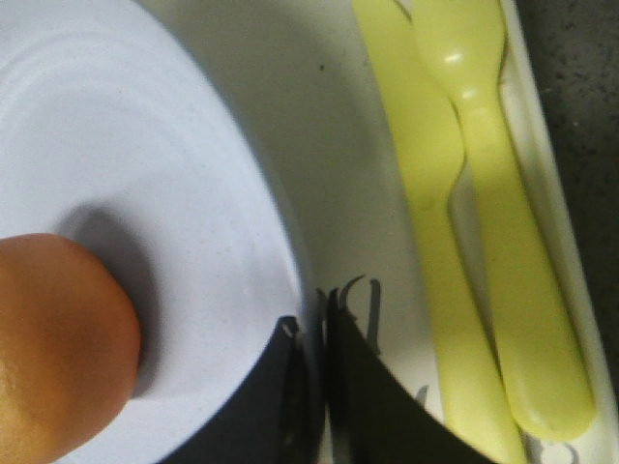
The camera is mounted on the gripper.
If you measured from the camera, would point (322, 104) or point (439, 282) be closer?
Answer:
Of point (439, 282) and point (322, 104), the one nearer the lens is point (439, 282).
What depth does the camera see point (62, 263) at? (Unit: centimeters)
Answer:
Judging by eye, point (62, 263) is 15.1 centimeters from the camera.
camera to point (514, 112) distance pls
(Unit: centimeters)
Answer:
From the lens, point (514, 112) is about 14.0 centimeters away.
Which one's further back, point (250, 74) or point (60, 330)?
Answer:
Measured from the camera, the farther of point (250, 74) and point (60, 330) is point (250, 74).
Say how far point (439, 282) is from point (221, 152). (Unit: centimeters)
Answer:
The segment joining point (439, 282) and point (221, 152) has a length of 7.9 centimeters.
Checking: how far is point (60, 330) from point (322, 104)? (Unit: centimeters)
Answer:
Going straight from point (60, 330) to point (322, 104) covers 11.4 centimeters.
Is the camera more than 32 centimeters away from point (221, 152)?
Answer:
no
